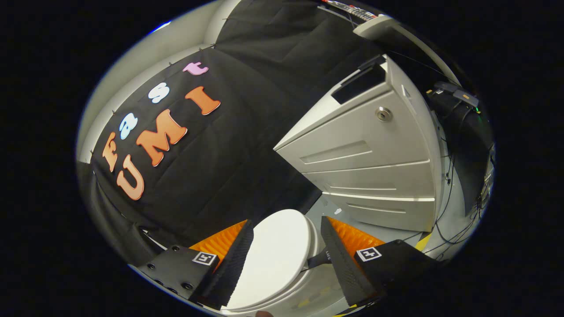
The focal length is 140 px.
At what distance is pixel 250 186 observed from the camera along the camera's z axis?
1039mm

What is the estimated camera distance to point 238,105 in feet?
3.149

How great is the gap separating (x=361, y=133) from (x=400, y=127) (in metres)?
0.067

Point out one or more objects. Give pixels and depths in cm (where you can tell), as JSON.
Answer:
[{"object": "white toilet lid", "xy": [273, 257]}, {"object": "round lock", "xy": [383, 114], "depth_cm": 14.2}]

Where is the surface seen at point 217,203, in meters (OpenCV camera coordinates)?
(-0.509, 0.333, 0.946)

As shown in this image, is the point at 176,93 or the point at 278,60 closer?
the point at 176,93

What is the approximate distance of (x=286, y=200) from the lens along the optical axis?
1.170 meters

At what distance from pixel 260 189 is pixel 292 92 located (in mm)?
957

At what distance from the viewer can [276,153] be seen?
3.597 feet

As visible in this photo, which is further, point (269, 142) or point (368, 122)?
point (269, 142)

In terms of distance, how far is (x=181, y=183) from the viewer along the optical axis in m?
0.826

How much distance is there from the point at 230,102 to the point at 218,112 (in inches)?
5.05

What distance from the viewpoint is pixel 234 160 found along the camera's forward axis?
0.977 metres

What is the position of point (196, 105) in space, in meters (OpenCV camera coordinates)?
(-0.668, -0.502, 0.835)

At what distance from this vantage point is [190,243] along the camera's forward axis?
0.864 meters

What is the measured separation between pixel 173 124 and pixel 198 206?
2.361 feet

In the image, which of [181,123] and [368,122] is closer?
[368,122]

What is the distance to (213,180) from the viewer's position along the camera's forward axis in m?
0.926
